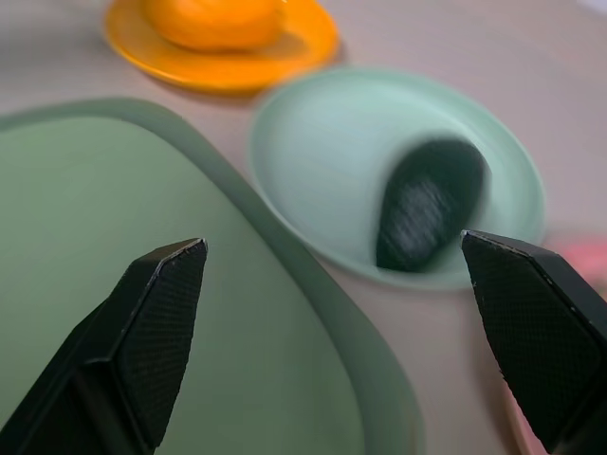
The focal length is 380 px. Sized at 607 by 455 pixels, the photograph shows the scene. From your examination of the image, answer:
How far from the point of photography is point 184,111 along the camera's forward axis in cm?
25.9

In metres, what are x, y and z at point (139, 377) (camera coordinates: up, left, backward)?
(-0.026, 0.027, -0.064)

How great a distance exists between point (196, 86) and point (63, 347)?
241 millimetres

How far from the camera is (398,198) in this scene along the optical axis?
211 millimetres

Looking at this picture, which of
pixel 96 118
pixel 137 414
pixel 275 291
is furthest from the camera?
pixel 96 118

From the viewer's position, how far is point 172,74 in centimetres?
26.2

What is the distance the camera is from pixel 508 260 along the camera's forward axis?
79mm

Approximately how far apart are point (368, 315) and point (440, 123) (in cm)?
17.7

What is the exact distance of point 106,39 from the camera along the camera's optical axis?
30.2cm

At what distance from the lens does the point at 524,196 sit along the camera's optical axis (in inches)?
9.14

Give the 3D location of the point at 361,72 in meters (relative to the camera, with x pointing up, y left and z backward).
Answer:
(0.127, -0.052, -0.304)

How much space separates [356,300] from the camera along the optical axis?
18.6 centimetres

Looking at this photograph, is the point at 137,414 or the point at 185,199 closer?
the point at 137,414

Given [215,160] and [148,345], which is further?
[215,160]

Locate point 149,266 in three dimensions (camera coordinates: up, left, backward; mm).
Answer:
(-8, 29, -74)

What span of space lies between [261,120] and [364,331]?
150mm

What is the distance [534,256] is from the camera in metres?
0.074

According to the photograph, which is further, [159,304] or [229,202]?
[229,202]

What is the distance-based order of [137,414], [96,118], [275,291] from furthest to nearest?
[96,118]
[275,291]
[137,414]

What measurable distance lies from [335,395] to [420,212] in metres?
0.104

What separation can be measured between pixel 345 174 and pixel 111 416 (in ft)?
0.659

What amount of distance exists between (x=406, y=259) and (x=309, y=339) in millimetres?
66

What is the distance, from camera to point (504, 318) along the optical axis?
0.081 metres
